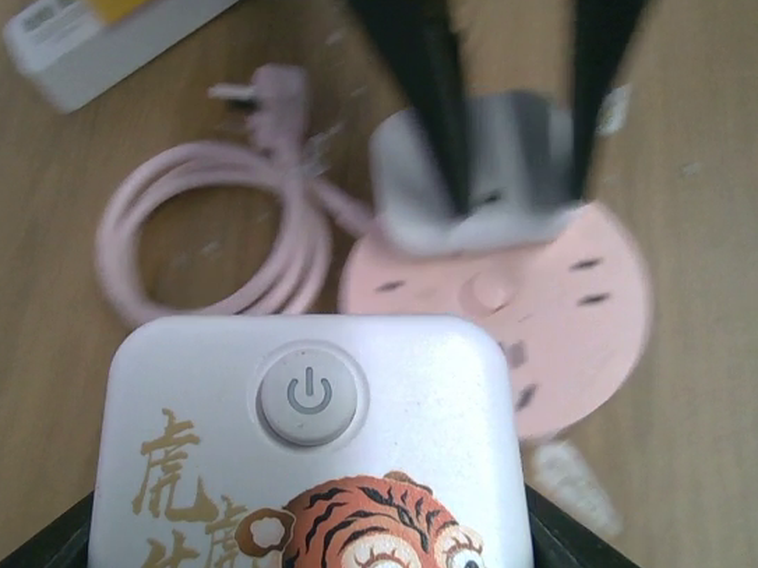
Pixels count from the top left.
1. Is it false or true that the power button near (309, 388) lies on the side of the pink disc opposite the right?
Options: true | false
true
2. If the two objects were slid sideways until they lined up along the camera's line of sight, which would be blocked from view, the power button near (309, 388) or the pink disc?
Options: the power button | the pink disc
the pink disc
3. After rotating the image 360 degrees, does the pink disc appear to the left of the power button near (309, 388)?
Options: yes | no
no
